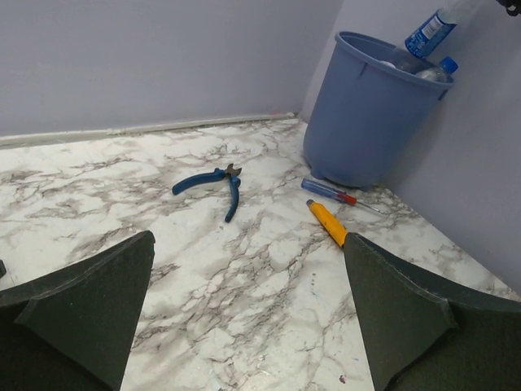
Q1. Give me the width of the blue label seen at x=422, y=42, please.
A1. 4.9 cm.

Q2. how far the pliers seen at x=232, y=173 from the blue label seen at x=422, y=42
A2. 45.8 cm.

